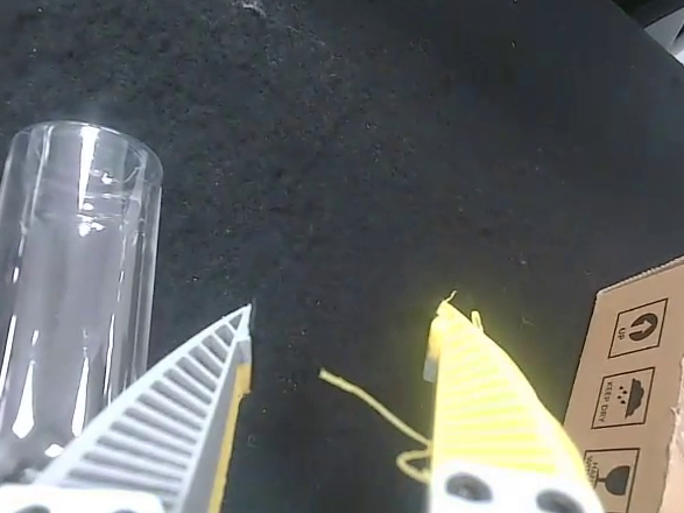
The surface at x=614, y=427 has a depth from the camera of 19.2 cm.
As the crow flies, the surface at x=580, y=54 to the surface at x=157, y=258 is 27.7 cm.
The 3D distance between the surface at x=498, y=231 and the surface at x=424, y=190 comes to 3.9 cm.
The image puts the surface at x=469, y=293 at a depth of 22.7 cm.
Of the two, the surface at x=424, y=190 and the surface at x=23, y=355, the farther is the surface at x=424, y=190.
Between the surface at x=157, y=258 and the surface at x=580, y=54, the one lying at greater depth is the surface at x=580, y=54.
